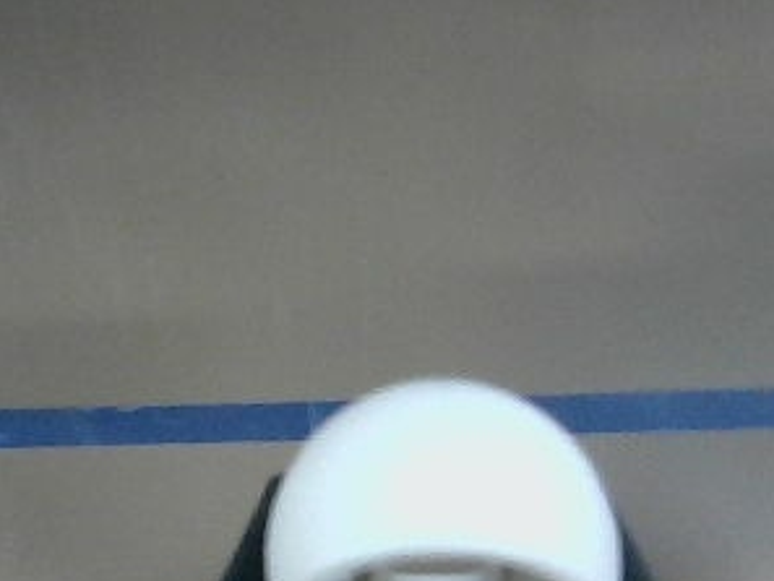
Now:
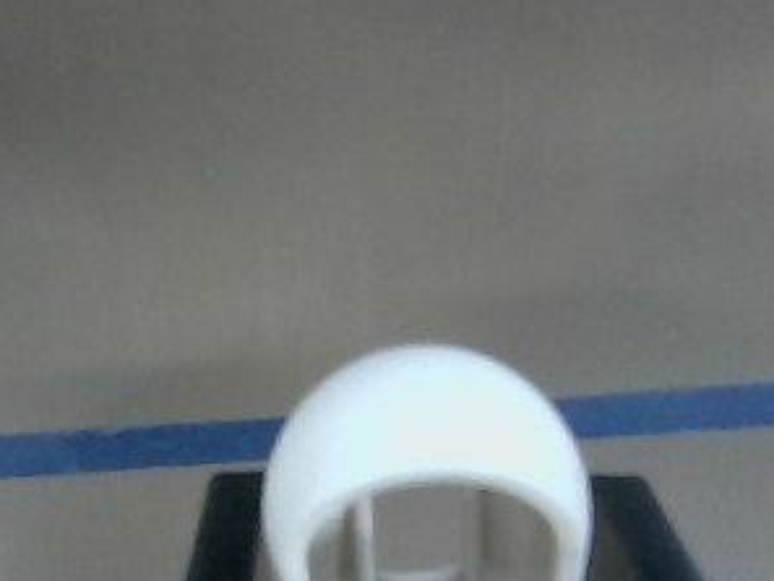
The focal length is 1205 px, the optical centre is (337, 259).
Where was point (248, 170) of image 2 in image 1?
[265, 175]
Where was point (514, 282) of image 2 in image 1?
[509, 287]
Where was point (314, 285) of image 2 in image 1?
[322, 282]
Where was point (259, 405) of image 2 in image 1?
[267, 390]
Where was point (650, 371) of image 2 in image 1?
[633, 373]
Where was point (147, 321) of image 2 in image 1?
[166, 310]
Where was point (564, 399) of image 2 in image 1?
[552, 396]
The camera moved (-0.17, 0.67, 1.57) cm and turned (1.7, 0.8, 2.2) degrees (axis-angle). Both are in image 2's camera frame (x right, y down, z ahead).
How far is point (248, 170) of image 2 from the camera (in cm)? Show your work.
Match in image 1: (265, 175)
Lens distortion: small
With the camera's turn undone = (265, 175) rotated by (-1.7, -0.8, -2.2) degrees = (246, 214)
Shift in y = 214 − 170 = 44 px
Pixels from centre = 214 − 259 = -45 px
Depth = (focal length × move down − pixels from centre × move ahead) ÷ shift = (1205 × 0.67 − (-45) × 1.57) ÷ 44 = (807.35 − (-70.65)) ÷ 44 = 878 ÷ 44 = 20.0 cm
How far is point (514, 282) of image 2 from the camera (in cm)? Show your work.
Match in image 1: (509, 287)
Lens distortion: small
With the camera's turn undone = (509, 287) rotated by (-1.7, -0.8, -2.2) degrees = (494, 316)
Shift in y = 316 − 282 = 34 px
Pixels from centre = 316 − 259 = 57 px
Depth = (focal length × move down − pixels from centre × move ahead) ÷ shift = (1205 × 0.67 − 57 × 1.57) ÷ 34 = (807.35 − 89.49) ÷ 34 = 717.86 ÷ 34 = 21.1 cm
